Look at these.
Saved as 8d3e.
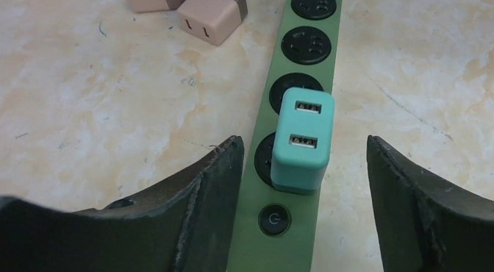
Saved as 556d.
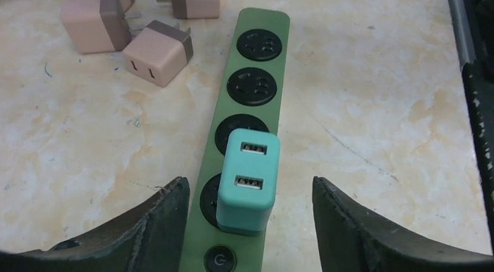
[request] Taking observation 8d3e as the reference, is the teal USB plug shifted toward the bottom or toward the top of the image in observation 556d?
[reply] Toward the bottom.
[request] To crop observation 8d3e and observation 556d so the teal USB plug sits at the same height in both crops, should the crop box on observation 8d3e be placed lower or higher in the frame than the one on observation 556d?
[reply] Higher.
